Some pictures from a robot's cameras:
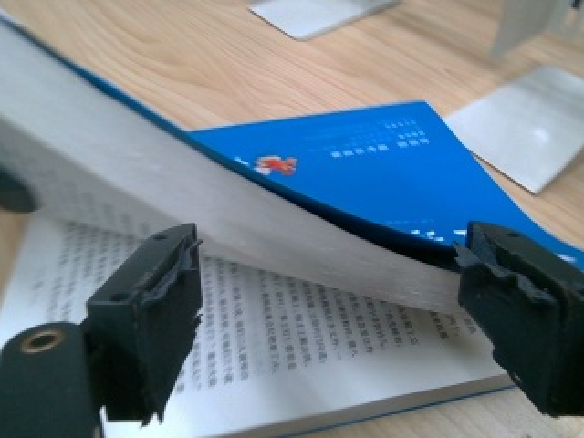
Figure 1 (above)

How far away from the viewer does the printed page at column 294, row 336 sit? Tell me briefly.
Depth: 7.5 inches.
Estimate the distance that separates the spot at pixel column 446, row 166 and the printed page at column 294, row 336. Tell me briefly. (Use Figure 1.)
I get 4.6 inches.
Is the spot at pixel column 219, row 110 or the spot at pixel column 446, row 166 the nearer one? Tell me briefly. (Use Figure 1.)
Pretty sure it's the spot at pixel column 446, row 166.
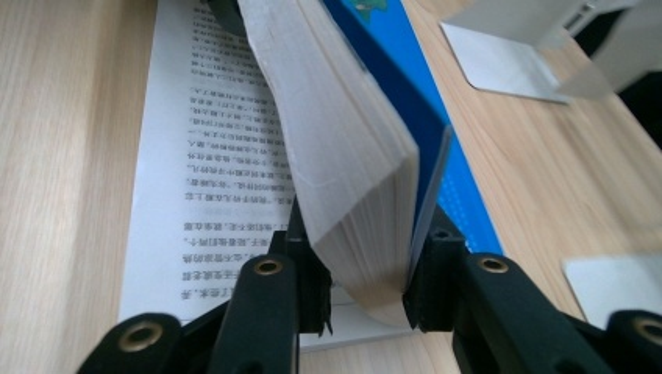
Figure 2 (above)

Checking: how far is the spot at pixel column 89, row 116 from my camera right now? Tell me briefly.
Approximately 6.3 inches.
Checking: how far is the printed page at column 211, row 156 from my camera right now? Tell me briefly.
Its depth is about 6.8 inches.
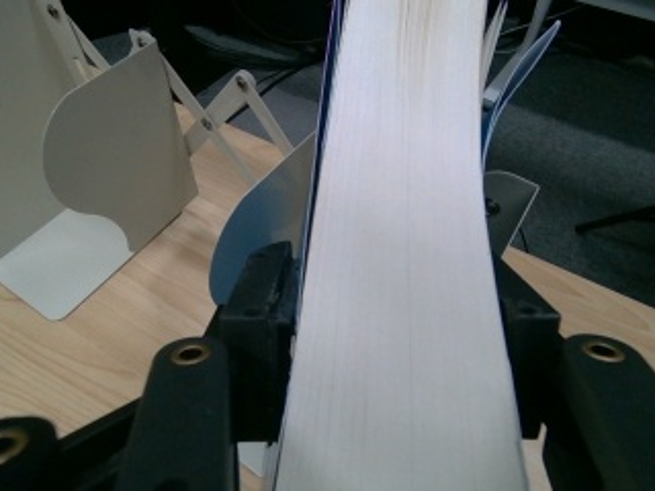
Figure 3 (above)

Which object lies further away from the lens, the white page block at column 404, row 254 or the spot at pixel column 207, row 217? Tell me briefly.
The spot at pixel column 207, row 217 is further.
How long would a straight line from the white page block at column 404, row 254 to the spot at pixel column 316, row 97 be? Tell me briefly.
Roughly 62.8 inches in a straight line.
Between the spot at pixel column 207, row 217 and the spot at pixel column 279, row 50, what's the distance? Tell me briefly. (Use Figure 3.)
Just about 58.3 inches.
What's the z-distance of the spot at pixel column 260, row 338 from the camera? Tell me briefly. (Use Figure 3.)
The depth is 2.8 inches.
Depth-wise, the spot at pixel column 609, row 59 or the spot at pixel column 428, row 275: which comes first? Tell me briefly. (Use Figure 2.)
The spot at pixel column 428, row 275 is nearer.
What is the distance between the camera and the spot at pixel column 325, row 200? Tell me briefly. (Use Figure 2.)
The camera is 3.0 inches from the spot at pixel column 325, row 200.
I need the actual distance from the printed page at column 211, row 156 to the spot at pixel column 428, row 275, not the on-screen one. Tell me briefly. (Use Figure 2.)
Roughly 5.2 inches in a straight line.
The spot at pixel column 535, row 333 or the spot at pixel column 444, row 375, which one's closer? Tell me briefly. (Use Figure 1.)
The spot at pixel column 535, row 333 is closer to the camera.
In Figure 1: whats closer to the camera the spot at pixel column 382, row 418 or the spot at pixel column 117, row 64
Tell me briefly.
The spot at pixel column 382, row 418 is nearer the lens.
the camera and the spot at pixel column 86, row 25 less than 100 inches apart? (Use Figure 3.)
yes
